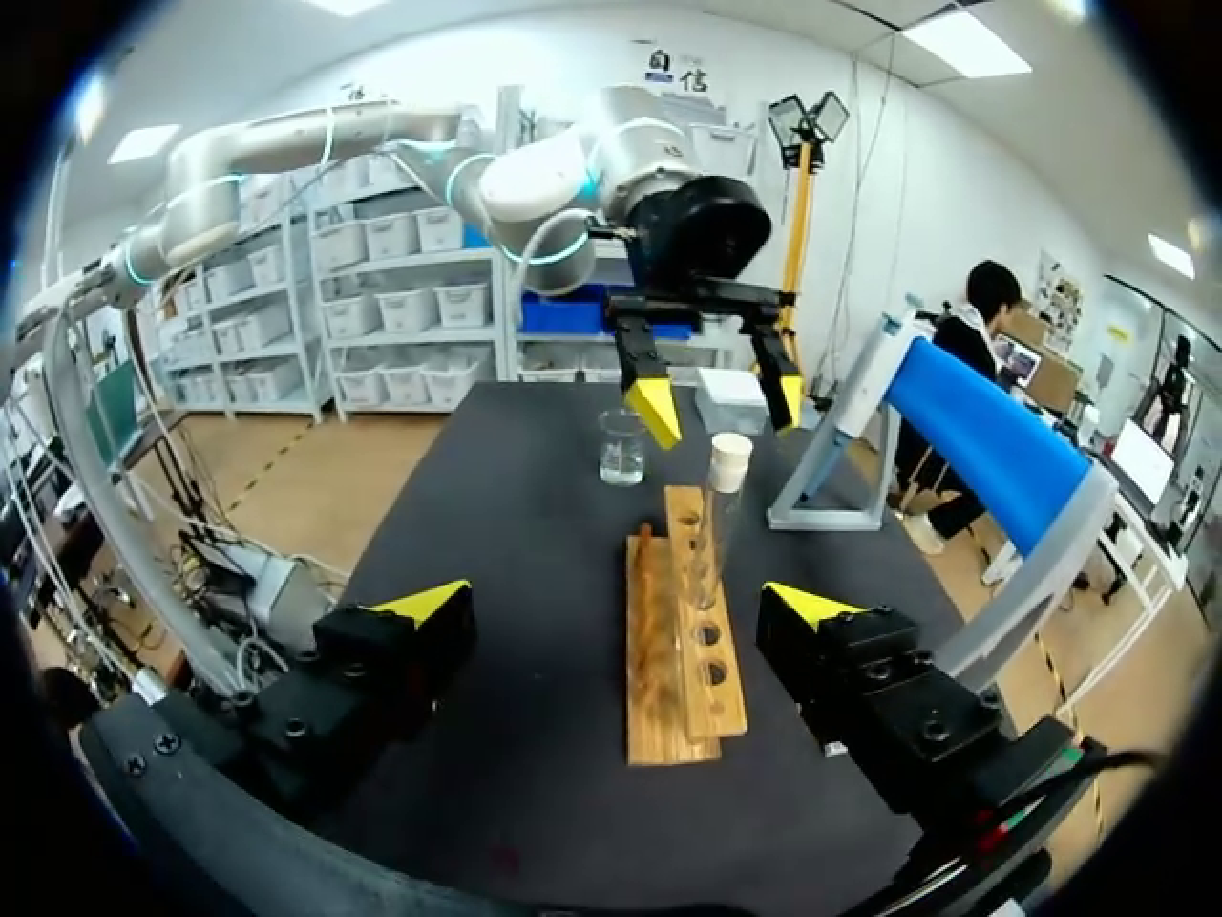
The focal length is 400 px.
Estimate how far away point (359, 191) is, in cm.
146.7
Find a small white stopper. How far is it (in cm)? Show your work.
Position in the image: (732, 447)
Edges: (728, 492), (734, 433)
Apparent size = sqrt((734 - 728)^2 + (492 - 433)^2) = 59 px
True size: about 3.3 cm
Distance from the camera = focal length * true size / apparent size = 400 * 3.3 / 59 = 22.4 cm
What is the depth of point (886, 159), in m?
1.712
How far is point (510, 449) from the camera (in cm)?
58.6
